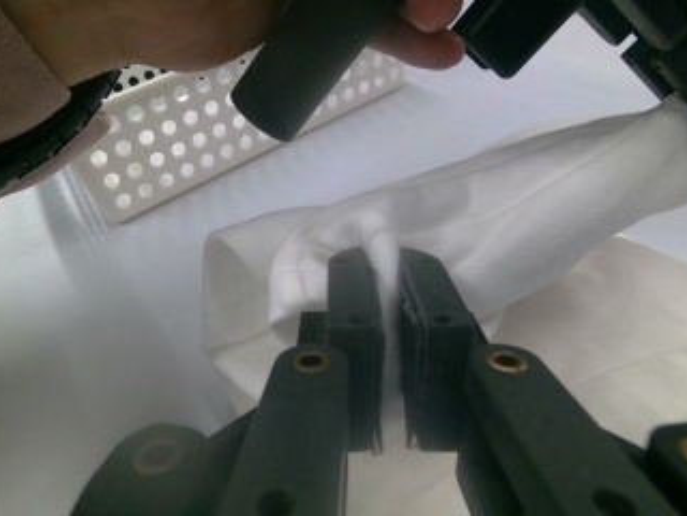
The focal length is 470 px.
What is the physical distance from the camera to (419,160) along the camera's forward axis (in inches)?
11.38

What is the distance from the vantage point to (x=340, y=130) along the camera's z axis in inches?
12.99

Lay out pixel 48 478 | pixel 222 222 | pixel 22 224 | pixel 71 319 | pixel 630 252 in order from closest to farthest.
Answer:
pixel 48 478
pixel 630 252
pixel 71 319
pixel 222 222
pixel 22 224

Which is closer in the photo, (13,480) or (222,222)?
(13,480)

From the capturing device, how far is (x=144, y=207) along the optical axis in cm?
28.5

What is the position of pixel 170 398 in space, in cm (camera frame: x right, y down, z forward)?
(-7.1, 5.8, 19.2)

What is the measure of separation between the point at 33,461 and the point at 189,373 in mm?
67

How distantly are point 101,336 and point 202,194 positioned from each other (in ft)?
0.362

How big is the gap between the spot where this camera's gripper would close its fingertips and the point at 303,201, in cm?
17.2

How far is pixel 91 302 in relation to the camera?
242 millimetres

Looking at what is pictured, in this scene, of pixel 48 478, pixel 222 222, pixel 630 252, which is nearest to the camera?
pixel 48 478

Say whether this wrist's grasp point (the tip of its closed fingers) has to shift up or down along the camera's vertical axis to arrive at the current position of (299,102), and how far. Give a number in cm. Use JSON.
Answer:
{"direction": "up", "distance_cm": 5.3}

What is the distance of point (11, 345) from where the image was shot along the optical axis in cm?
22.7

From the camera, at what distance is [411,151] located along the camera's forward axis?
0.976 ft

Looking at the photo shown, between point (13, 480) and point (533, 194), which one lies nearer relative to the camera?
point (533, 194)

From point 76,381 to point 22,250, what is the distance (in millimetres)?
125

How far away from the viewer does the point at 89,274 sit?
0.848ft

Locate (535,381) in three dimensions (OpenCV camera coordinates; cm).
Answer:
(2.7, 1.7, 6.5)

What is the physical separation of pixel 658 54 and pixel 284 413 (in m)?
0.130

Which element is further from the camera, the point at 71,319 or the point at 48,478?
the point at 71,319

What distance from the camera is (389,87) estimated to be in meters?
0.353

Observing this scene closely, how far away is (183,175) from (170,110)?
41 mm

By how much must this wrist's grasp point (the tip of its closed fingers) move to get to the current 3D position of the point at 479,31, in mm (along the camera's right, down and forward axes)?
(29, -67, 13)

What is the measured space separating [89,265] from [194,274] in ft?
0.228

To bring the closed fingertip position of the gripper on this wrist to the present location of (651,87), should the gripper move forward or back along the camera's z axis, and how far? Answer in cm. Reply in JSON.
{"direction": "forward", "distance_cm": 3.2}

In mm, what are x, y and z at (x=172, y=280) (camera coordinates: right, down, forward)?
(-90, 12, 244)

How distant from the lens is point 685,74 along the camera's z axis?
0.119 metres
